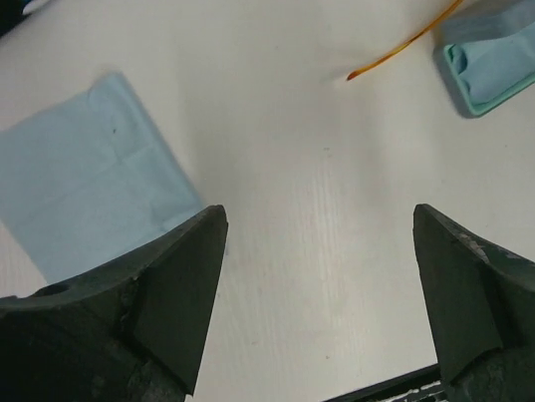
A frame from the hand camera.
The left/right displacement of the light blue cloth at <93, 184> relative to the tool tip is 14.3 cm left.
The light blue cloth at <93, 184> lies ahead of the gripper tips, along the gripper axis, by 6.6 cm.
